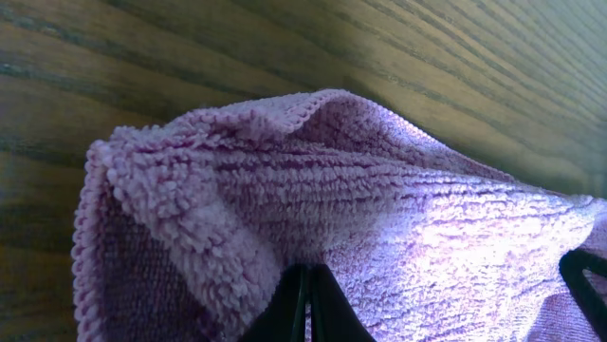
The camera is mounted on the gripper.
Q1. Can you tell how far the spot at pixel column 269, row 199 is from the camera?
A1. From the lens, the spot at pixel column 269, row 199 is about 0.082 meters away.

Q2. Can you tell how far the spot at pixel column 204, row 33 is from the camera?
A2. From the lens, the spot at pixel column 204, row 33 is about 0.075 meters away.

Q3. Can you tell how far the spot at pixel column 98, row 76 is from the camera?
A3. From the lens, the spot at pixel column 98, row 76 is about 0.065 meters away.

